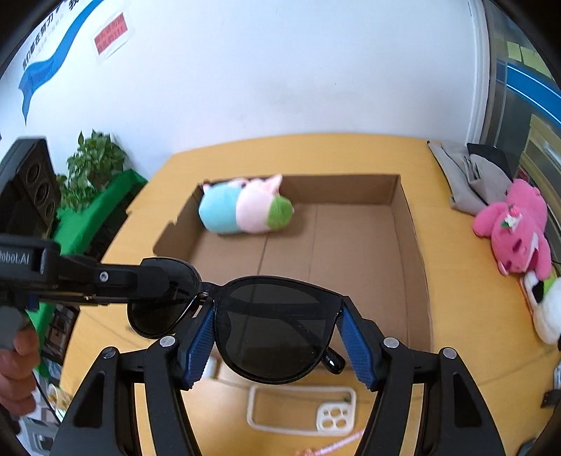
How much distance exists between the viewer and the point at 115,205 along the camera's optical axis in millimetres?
909

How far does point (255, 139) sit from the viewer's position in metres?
0.767

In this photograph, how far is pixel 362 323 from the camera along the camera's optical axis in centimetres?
8.3

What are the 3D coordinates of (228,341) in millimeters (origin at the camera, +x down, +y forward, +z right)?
(48, 95, -24)

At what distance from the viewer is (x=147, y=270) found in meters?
0.098

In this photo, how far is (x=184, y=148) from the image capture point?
85.3cm

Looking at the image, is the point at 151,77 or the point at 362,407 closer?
the point at 362,407

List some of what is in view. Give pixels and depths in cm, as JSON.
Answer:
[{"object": "cardboard box", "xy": [407, 225], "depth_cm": 31.8}]

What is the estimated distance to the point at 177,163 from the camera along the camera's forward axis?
794 mm

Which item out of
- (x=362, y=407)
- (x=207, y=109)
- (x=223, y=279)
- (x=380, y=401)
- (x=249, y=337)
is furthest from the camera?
(x=207, y=109)

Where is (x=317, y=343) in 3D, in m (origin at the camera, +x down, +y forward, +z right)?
(0.047, 0.090, 0.018)

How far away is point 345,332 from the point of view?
0.092 meters

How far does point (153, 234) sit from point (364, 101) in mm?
774

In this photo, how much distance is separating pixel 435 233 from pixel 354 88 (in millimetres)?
520

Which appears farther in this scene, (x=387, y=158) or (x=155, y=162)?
(x=155, y=162)

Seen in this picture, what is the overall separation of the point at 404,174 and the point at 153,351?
61.1 cm

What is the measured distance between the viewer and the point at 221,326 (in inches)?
3.84

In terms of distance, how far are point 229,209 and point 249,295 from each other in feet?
0.995
